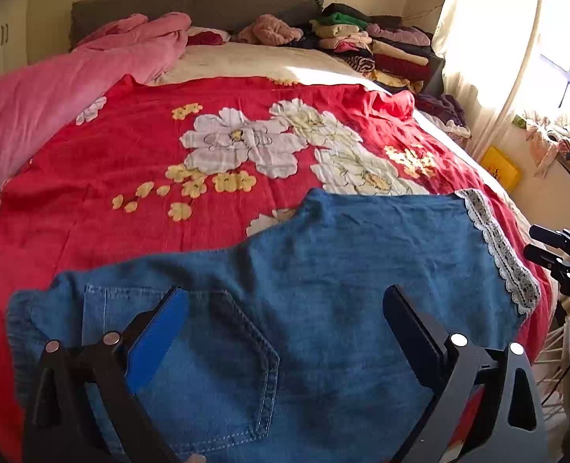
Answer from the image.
stitched back pocket pixel = x=221, y=368
pixel of the blue denim pants = x=323, y=286
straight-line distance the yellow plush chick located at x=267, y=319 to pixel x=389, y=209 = not found
pixel x=469, y=270 z-depth = 20.7 cm
pixel x=210, y=420 distance to camera = 10.0 cm
measured depth of the red flowered bedspread located at x=127, y=169 = 23.0 cm
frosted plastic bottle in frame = N
